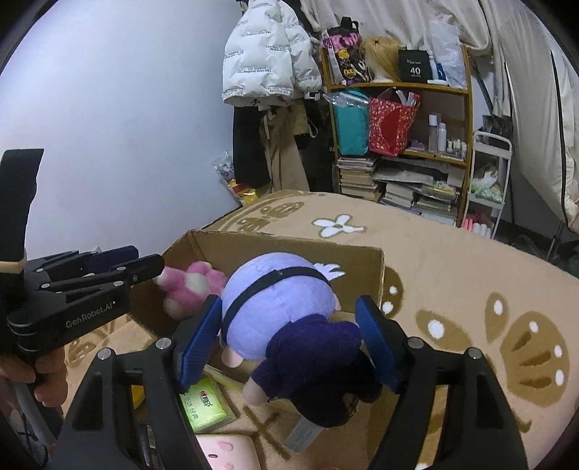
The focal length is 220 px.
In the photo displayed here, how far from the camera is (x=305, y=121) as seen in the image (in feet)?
3.508

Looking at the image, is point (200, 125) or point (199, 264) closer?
point (199, 264)

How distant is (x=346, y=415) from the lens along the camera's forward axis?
6.9 centimetres

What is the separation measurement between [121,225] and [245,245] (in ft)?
3.503

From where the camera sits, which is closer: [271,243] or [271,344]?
[271,344]

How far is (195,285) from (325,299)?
187 millimetres

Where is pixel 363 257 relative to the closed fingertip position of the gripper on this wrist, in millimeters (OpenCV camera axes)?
(69, -20, 72)

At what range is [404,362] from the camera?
62 millimetres

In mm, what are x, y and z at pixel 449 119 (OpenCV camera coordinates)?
(813, -609, 782)

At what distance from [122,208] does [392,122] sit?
4.381 feet

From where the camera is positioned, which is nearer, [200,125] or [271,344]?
[271,344]

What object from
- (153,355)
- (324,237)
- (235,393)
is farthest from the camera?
(324,237)

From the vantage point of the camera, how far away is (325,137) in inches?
45.29

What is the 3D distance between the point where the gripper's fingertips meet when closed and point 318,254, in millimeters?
99

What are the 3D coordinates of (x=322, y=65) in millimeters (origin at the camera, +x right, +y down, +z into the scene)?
(165, -828, 816)

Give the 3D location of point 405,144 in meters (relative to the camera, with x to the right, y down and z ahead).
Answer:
(0.525, -0.425, 0.834)

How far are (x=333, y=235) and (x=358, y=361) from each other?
34.4 cm

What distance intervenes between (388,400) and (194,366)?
20.5 centimetres

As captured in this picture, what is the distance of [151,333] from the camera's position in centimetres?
15.5

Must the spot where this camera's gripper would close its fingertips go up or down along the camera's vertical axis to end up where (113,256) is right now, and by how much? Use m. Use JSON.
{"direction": "up", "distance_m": 0.022}

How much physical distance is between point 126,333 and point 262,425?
26.9 centimetres

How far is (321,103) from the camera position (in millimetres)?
1089

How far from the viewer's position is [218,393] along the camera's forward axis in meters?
0.185

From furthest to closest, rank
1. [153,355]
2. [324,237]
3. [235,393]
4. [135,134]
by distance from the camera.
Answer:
[135,134]
[324,237]
[235,393]
[153,355]

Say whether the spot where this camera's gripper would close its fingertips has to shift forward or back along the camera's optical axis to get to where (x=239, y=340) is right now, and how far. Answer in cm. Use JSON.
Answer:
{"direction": "back", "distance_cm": 3.5}

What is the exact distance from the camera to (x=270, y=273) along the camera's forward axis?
10.5 cm

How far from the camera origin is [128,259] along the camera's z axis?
0.572ft
